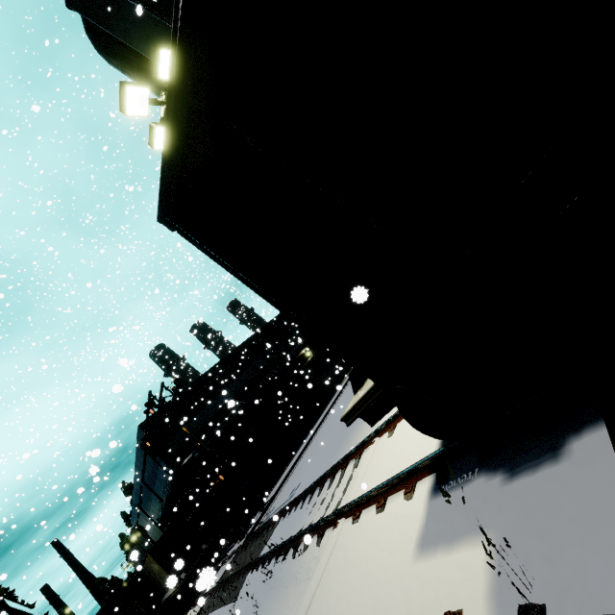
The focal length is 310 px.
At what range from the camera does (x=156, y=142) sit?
8797mm

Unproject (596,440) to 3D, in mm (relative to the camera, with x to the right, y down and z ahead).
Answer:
(2228, 1027, 2373)

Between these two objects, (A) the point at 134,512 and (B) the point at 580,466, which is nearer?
(B) the point at 580,466

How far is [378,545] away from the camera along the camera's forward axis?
424 cm

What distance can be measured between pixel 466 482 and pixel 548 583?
1.46 meters

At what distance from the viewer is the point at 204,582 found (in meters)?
2.75

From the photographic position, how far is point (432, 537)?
131 inches

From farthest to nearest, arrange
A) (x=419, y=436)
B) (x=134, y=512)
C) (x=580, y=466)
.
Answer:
(x=134, y=512), (x=419, y=436), (x=580, y=466)

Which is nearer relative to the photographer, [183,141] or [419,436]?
[183,141]

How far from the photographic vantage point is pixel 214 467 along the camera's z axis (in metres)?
23.7

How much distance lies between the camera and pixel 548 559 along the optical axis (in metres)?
2.10

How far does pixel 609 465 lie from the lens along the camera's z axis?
7.06 feet

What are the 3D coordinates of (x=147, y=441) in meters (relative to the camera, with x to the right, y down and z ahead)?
(-9.64, 8.08, 18.53)

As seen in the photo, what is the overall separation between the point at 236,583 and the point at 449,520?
13118 mm

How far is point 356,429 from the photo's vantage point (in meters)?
12.0

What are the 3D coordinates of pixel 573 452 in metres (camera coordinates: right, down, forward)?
(2.15, 1.17, 2.49)

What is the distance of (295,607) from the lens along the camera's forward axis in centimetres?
547

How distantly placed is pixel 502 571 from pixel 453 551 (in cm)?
68

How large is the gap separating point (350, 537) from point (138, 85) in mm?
10797

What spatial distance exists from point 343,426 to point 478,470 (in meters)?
12.7

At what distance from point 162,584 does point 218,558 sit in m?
5.68

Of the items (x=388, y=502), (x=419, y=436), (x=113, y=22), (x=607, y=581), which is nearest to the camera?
(x=607, y=581)

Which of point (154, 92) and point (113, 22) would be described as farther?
point (154, 92)
